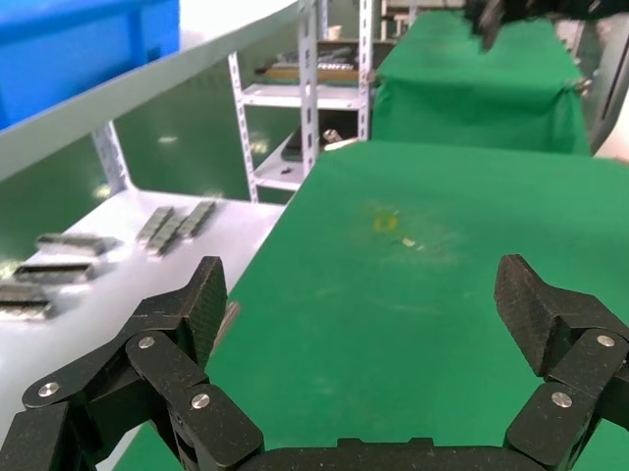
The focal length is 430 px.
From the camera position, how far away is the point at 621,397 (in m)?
0.097

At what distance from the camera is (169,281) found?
0.664 metres

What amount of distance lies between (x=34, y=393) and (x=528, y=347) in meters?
0.131

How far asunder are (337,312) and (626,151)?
146.6cm

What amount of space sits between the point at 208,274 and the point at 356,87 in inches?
51.49

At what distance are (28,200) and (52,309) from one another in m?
2.003

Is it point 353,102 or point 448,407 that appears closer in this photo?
point 448,407

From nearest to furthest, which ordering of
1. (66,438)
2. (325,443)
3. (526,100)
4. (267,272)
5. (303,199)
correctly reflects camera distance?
1. (66,438)
2. (325,443)
3. (267,272)
4. (303,199)
5. (526,100)

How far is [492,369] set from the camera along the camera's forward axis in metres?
0.406

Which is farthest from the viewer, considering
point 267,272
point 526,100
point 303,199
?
point 526,100

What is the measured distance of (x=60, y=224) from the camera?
208.1cm

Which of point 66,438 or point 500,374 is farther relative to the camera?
point 500,374

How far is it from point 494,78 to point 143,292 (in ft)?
3.360

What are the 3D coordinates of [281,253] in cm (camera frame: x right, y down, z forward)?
(-4.2, 2.4, 55.9)

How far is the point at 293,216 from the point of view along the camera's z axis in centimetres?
62.5

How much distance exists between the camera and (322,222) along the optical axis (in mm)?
611

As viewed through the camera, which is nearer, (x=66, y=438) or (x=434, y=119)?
(x=66, y=438)

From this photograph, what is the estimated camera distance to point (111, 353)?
10.7cm

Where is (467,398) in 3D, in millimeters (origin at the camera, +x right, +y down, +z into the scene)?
(140, 150, 383)

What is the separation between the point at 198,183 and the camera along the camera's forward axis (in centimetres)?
226.1

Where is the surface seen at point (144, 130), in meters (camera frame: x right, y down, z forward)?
(-1.105, -0.684, 2.830)

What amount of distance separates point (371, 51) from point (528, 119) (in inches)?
18.70

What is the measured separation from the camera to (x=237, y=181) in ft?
7.430
